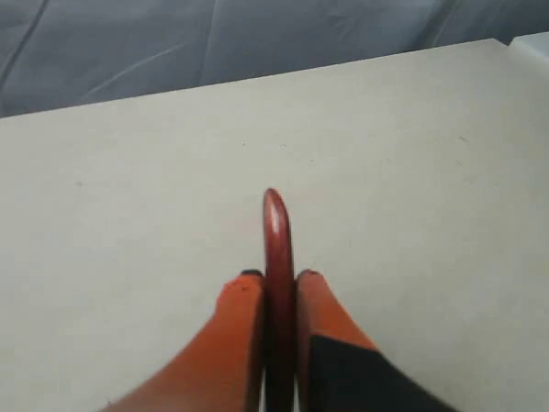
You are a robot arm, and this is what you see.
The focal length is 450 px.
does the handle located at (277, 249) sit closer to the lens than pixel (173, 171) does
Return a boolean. true
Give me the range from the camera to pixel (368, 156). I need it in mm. Depth: 450 mm.
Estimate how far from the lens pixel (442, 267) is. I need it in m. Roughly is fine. Looks like 0.36 m.
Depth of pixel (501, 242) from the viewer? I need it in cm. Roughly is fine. Estimated at 41 cm.
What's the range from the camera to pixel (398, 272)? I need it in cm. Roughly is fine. It's about 35 cm away.
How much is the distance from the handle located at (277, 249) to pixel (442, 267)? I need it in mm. I get 287 mm.
